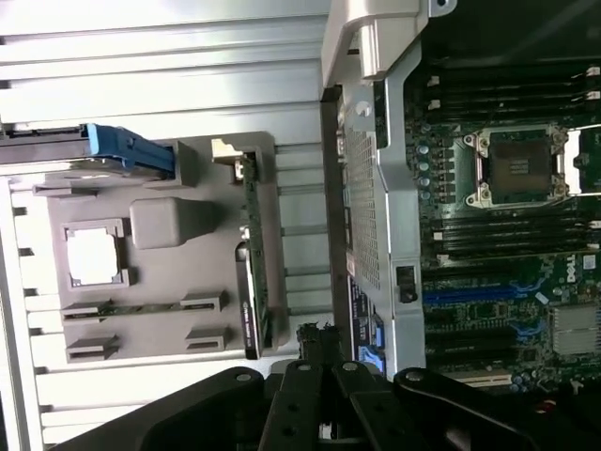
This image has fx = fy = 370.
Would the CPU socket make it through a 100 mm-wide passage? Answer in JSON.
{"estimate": true}
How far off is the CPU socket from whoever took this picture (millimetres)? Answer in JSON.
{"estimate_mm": 339}
